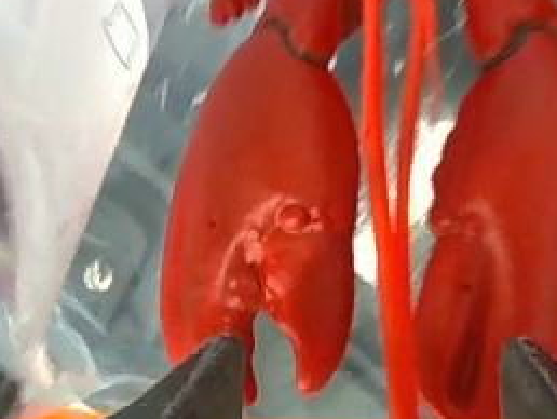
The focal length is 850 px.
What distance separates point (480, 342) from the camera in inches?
6.04

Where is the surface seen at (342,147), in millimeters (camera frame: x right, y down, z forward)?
(12, -12, 162)

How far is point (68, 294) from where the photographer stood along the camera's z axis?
0.441 meters

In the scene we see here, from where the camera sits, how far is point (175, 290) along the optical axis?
0.537 feet

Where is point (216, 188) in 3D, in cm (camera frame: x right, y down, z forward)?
(-1.1, -0.4, 16.3)

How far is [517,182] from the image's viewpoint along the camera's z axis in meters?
0.156

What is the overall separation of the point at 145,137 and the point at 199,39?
0.183ft

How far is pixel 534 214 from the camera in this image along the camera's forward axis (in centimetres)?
15.4

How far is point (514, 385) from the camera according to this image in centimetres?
12.7

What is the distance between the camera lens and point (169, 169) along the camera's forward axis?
40.6 centimetres

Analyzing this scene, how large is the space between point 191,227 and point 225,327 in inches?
0.79

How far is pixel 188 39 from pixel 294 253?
0.819ft

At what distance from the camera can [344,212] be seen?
0.521 feet

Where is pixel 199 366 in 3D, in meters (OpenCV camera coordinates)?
(-0.011, 0.023, 0.126)

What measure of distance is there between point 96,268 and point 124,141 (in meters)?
0.064

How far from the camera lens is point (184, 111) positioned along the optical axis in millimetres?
396

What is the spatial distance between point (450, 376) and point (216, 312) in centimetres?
4.5
